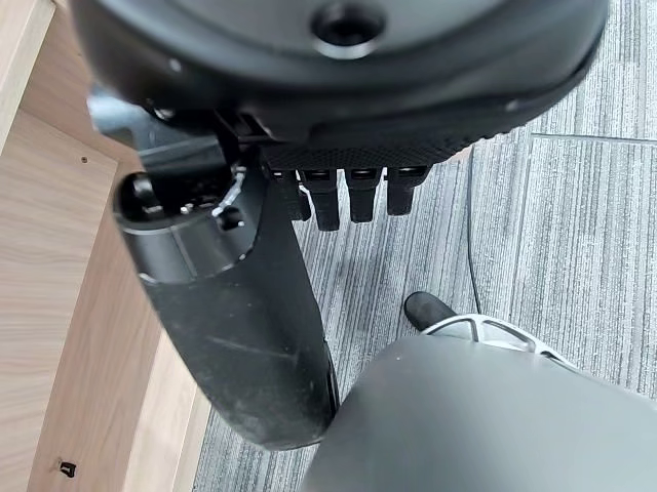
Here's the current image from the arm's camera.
Estimate how far from the lens the surface at <463, 257> is. I need it in centimetres. -> Around 57.5 cm
Tell me the distance between the surface at <463, 257> and the surface at <579, 391>. I need it in centimetres. -> Around 49.0 cm
What's the range from the camera to the surface at <579, 391>, in centimetres? -> Around 11.4 cm
Depth to the surface at <41, 186>, please. I need it in centimetres. -> Around 54.6 cm
depth from camera for the surface at <437, 199>
I need it in centimetres. -> Around 60.7 cm
Which of these is closer to the viewer: the surface at <314, 393> or the surface at <452, 284>? -> The surface at <314, 393>
Give me the range from the camera to the surface at <581, 362>. I need it in centimetres. -> Around 50.5 cm
I'd like to know the distance between the surface at <41, 186> and the surface at <581, 362>. I need it in centimetres. -> Around 96.6 cm
